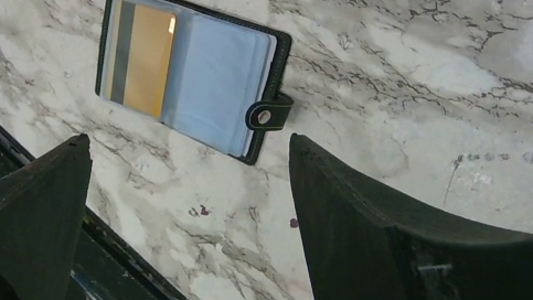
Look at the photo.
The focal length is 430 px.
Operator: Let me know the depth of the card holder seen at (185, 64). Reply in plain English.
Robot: Maybe 33.0 cm.
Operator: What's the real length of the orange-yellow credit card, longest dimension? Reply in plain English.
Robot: I'd guess 8.5 cm.
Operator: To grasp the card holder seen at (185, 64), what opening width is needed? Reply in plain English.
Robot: The card holder seen at (185, 64): about 9.9 cm.
